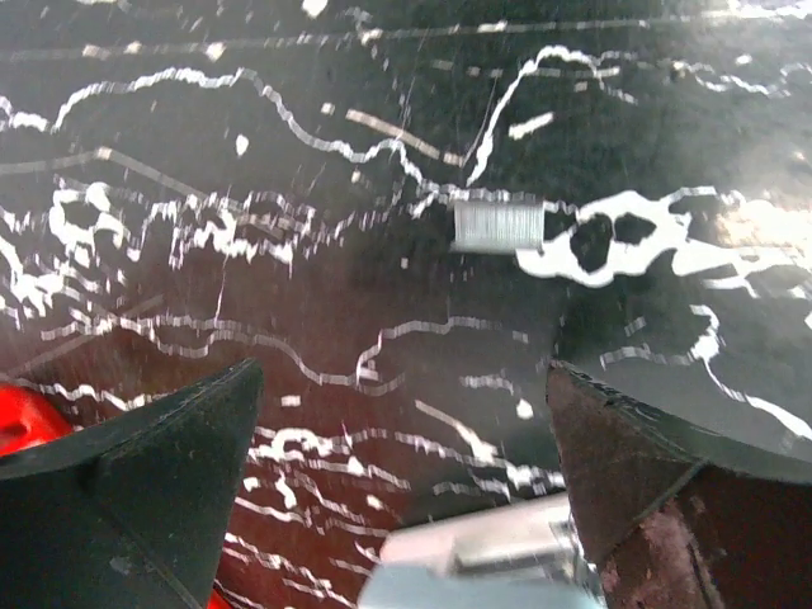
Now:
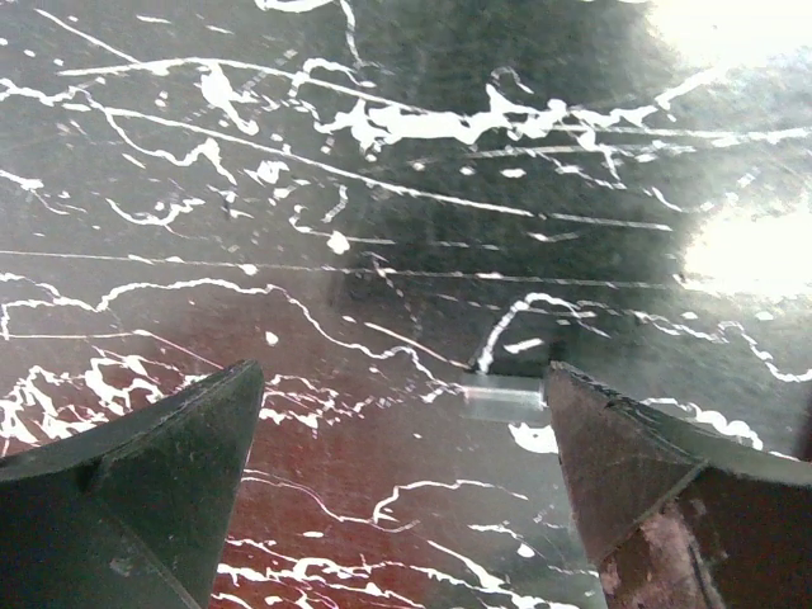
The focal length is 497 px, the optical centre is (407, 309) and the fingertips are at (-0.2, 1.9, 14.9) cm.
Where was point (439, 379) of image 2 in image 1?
[430, 182]
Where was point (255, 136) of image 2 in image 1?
out of view
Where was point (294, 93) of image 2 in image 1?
out of view
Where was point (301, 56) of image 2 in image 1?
out of view
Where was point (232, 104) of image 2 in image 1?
out of view
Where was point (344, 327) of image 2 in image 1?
[323, 120]
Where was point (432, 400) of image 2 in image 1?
[420, 214]
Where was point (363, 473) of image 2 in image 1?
[343, 318]
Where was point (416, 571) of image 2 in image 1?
[401, 443]
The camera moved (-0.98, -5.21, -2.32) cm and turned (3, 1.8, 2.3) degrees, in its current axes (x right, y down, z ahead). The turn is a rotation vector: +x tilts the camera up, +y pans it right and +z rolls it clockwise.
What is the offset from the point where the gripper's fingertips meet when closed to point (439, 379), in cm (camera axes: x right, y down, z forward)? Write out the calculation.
Match in image 1: (430, 182)
Lens distortion: small
Corrected for the turn = (430, 182) rotated by (-3, -1.8, -2.3) degrees = (410, 209)
Parallax in y = 209 - 379 = -170 px
Pixels from centre = 209 - 309 = -100 px
Depth = (focal length * move down - pixels from centre * move ahead) / parallax = (497 * (-5.21) - (-100) * (-2.32)) / (-170) = (-2589.37 - 232) / (-170) = -2821.37 / (-170) = 16.6 cm
Right of the camera = (x - centre x) * depth / focal length = (439 - 407) * 16.6 / 497 = 1.1 cm
Down from the camera = (y - centre y) * depth / focal length = (379 - 309) * 16.6 / 497 = 2.3 cm
From the fingertips = (right, down, depth) - fingertips = (1.1, 2.3, 16.6) - (-0.2, 1.9, 14.9) = (1.3, 0.4, 1.7) cm
Would closing now pinch that exact spot? maybe
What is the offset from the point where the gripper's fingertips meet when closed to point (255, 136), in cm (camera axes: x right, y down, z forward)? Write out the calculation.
Match in image 1: out of view, so can't triangulate
Estimated depth ~ 14.7 cm
Right of the camera = (x - centre x) * depth / focal length = (255 - 407) * 14.7 / 497 = -4.5 cm
Down from the camera = (y - centre y) * depth / focal length = (136 - 309) * 14.7 / 497 = -5.1 cm
From the fingertips = (right, down, depth) - fingertips = (-4.5, -5.1, 14.7) - (-0.2, 1.9, 14.9) = (-4.3, -7.0, -0.2) cm
Would closing now pinch that exact spot? no
